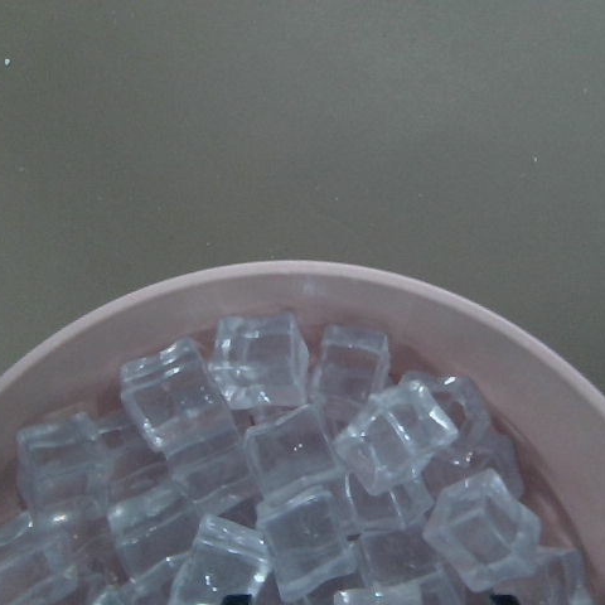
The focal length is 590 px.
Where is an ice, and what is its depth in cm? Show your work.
Location: (483, 530)
Endpoints: (451, 562), (519, 502)
Span in the image = sqrt((519 - 451)^2 + (562 - 502)^2) = 91 px
Real span ≈ 2.5 cm
Depth = focal length * real span / span in the image = 590 * 2.5 / 91 = 16.2 cm
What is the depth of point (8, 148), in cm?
27.6
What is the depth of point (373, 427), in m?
0.157
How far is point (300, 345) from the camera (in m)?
0.169
